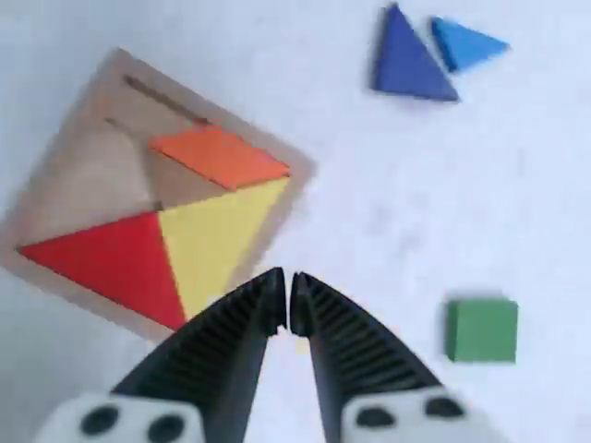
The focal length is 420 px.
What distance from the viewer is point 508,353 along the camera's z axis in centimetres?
23.0

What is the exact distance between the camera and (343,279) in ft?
0.741

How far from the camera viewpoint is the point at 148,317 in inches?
8.17

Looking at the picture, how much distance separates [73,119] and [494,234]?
0.749 ft

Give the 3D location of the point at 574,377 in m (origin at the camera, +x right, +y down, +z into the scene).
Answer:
(0.158, 0.091, 0.244)

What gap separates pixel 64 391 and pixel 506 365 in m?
0.240

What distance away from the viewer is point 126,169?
20.9cm

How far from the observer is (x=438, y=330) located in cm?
23.3

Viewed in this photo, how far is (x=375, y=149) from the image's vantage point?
0.224 metres

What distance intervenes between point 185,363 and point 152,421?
1.8 cm

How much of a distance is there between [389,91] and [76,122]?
0.158 meters

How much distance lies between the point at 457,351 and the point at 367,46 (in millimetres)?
171

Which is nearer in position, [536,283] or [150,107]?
[150,107]

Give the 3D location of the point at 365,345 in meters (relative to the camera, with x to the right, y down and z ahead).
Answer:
(0.013, 0.028, 0.094)

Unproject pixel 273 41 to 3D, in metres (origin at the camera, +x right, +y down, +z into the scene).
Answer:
(-0.017, -0.094, 0.217)

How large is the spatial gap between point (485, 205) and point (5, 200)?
0.822ft

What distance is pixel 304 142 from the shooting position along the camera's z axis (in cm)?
22.0

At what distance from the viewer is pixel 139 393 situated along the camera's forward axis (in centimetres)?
8.1

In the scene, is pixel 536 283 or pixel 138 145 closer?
pixel 138 145

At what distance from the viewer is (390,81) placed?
0.217m

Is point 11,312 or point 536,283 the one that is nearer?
point 11,312
